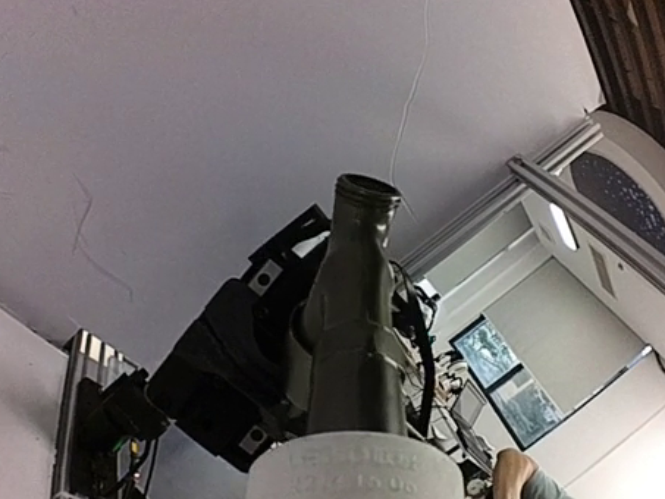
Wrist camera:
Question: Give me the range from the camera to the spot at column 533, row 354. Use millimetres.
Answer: approximately 5352mm

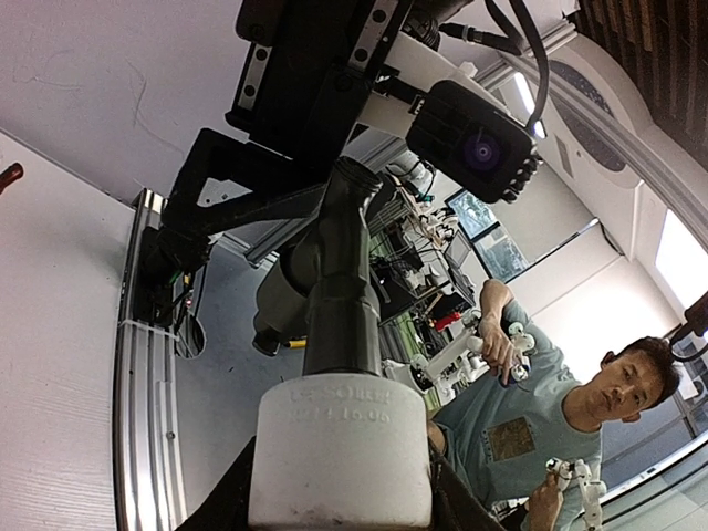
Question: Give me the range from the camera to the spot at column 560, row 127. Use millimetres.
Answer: approximately 3670mm

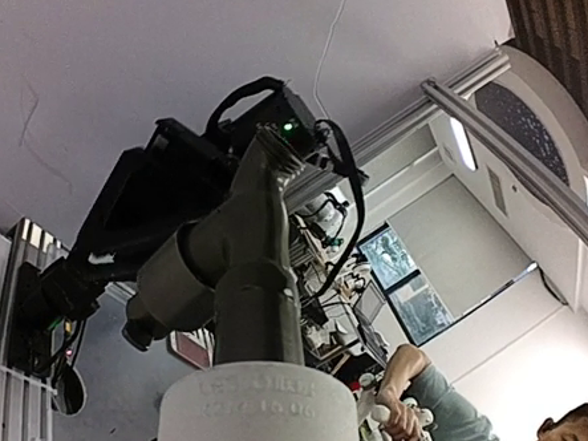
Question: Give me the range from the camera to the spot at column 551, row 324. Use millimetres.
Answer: approximately 4275mm

